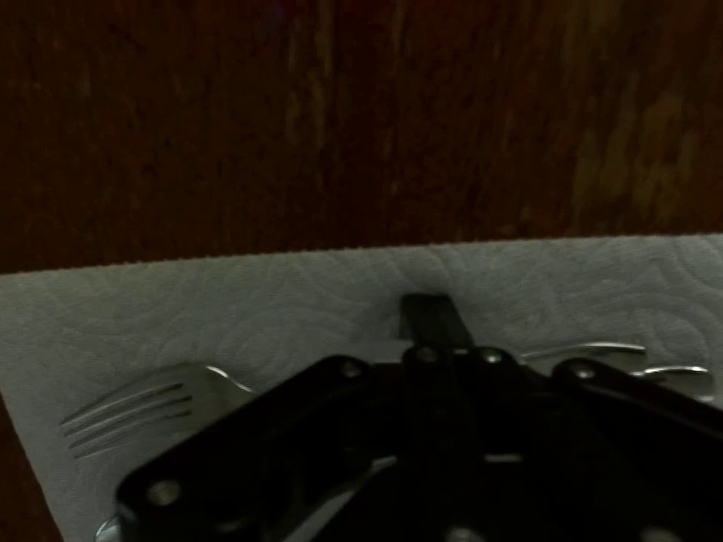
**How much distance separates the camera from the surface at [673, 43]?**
Maybe 5.6 in.

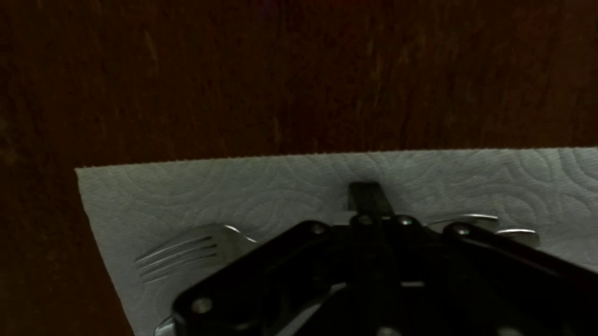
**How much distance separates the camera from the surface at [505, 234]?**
Maybe 6.8 in.

